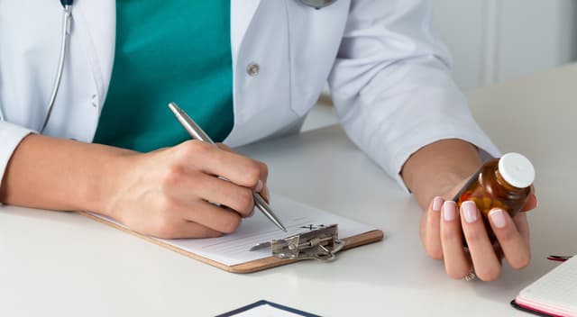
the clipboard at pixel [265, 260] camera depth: 40.0 in
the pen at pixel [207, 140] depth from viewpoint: 43.5 in
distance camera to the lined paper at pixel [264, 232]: 42.5 in
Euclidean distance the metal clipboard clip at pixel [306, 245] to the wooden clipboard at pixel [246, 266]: 2.2 in
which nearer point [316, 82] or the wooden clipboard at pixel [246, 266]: The wooden clipboard at pixel [246, 266]
